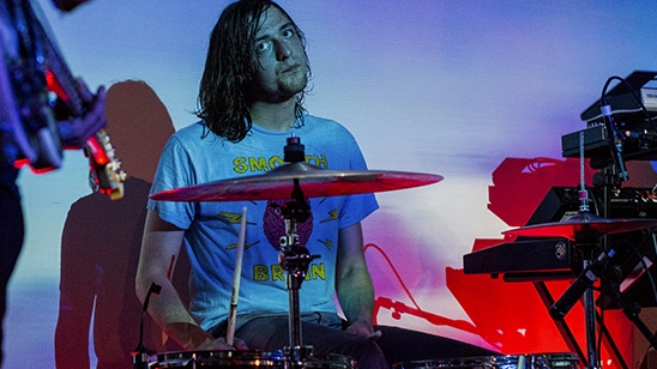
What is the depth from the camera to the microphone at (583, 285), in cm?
293.8
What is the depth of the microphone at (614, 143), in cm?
293.4
